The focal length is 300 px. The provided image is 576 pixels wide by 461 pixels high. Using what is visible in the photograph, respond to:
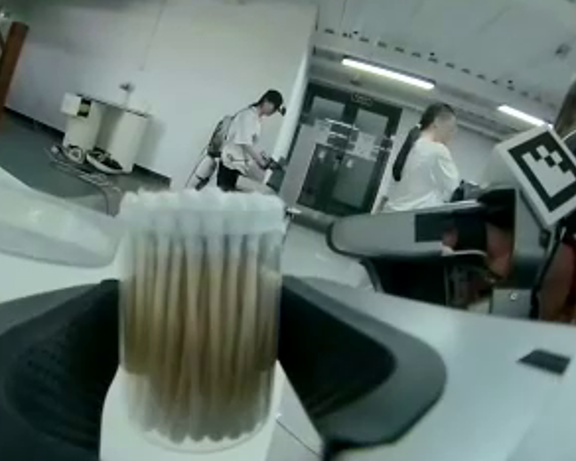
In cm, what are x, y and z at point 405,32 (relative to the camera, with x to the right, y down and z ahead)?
(148.8, -210.4, 296.3)

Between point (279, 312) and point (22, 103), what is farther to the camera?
point (22, 103)

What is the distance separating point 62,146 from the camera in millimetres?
2317

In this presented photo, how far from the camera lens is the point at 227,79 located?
9.640 feet

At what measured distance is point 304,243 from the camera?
432.3 cm

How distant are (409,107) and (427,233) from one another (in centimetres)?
568.3

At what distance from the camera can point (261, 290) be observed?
0.091 meters

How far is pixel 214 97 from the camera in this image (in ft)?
9.765

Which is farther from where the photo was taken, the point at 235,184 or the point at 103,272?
the point at 235,184

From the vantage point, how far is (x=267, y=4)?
108.24 inches

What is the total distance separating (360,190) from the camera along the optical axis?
5.583 meters

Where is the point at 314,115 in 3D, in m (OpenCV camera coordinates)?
(0.557, -2.040, 5.250)

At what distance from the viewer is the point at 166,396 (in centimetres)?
9.0

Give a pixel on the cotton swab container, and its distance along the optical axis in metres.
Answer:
(198, 318), 0.084 metres

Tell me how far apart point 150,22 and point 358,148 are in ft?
13.338

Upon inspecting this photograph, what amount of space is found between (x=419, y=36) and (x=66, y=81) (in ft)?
15.066

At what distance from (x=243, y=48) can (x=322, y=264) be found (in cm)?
266.0

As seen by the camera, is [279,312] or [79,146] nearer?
[279,312]
